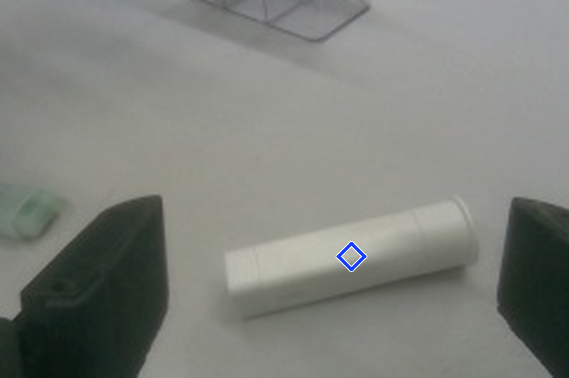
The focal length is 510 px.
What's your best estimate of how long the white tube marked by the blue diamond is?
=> 8.8cm
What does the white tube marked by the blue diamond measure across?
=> 2.4cm
